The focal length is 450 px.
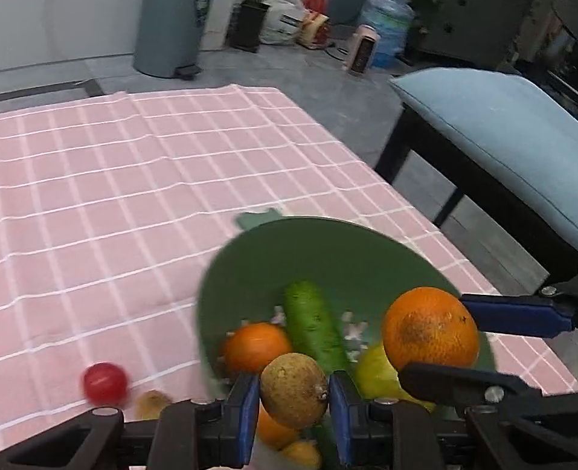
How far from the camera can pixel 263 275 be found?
1.029 ft

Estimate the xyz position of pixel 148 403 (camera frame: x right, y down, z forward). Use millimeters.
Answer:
(-85, 99, 246)

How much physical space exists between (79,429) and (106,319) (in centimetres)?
24.0

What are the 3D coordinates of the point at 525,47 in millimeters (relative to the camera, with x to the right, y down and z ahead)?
(1993, -1654, 3233)

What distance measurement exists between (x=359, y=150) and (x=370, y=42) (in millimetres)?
790

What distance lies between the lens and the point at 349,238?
335 millimetres

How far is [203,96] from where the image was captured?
59.8cm

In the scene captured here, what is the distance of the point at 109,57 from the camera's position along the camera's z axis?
1563mm

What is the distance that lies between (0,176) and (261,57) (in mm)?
1735

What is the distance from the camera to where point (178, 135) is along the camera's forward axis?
0.51 metres

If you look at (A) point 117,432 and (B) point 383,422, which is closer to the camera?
(A) point 117,432

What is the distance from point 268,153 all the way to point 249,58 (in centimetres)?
152.1

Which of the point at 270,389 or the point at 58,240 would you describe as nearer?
the point at 270,389

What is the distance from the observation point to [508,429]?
3.33 inches

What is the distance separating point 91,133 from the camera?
0.47 metres

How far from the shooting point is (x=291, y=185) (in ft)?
1.62

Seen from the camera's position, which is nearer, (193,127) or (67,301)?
(67,301)
